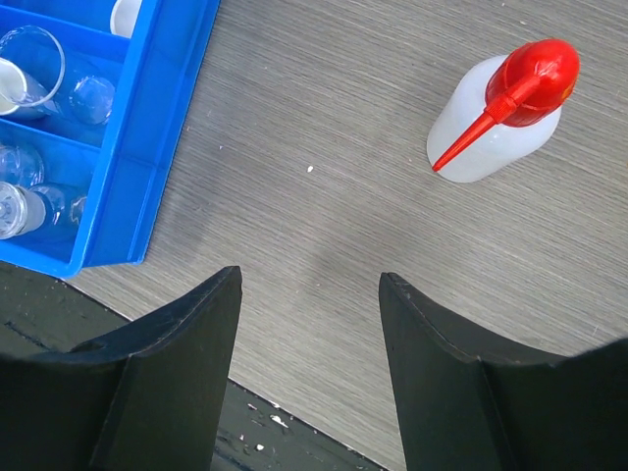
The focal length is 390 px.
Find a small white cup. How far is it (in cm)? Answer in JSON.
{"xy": [119, 22], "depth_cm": 31.5}
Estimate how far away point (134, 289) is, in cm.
34.0
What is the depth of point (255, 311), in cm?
32.7
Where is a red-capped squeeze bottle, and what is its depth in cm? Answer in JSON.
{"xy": [500, 115], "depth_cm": 17.0}
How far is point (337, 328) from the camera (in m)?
0.319
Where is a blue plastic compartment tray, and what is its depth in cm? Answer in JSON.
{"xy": [121, 161], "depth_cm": 27.0}
